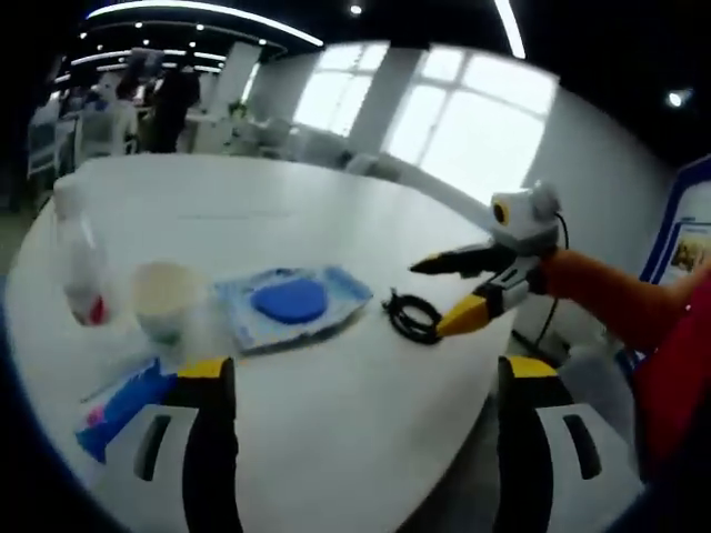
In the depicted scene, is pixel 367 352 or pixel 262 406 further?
pixel 367 352

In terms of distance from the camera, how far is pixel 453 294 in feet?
1.728

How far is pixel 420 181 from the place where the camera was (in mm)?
2572

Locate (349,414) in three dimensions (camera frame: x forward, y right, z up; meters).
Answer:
(0.202, -0.016, -0.156)

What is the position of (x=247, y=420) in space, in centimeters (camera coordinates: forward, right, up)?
(15.5, -10.5, -14.2)

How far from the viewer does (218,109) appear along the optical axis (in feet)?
11.871

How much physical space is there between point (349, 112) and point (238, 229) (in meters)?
3.435

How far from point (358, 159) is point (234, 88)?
190.61 inches

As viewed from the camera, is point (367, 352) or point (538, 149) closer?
point (367, 352)

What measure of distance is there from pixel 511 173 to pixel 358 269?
2229mm

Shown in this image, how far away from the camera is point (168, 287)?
0.148 metres

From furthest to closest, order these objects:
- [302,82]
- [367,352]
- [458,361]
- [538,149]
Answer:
[302,82]
[538,149]
[458,361]
[367,352]

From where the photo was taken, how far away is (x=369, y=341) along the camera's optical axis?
12.08 inches

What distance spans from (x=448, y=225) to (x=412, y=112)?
2090mm

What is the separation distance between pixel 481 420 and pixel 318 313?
0.272 m

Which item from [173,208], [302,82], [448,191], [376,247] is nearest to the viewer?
[173,208]

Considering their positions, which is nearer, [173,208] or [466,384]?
[466,384]

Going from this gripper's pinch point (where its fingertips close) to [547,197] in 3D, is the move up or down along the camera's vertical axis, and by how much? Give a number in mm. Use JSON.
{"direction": "up", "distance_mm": 115}

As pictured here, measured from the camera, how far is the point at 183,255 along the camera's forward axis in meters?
0.285

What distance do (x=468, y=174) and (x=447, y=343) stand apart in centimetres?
232.5

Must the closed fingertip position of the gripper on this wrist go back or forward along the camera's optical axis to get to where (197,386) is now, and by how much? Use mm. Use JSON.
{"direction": "back", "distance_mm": 65}

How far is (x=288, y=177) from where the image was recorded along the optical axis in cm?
84.6

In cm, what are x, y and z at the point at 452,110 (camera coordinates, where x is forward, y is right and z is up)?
(214.5, 99.2, 170.5)

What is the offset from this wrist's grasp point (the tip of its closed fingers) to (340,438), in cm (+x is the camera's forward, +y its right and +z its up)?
(5.2, -2.1, -11.7)

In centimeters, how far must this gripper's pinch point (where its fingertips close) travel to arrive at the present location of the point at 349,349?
17.0

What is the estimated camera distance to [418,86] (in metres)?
2.327

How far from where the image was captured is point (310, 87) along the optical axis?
3.497 meters
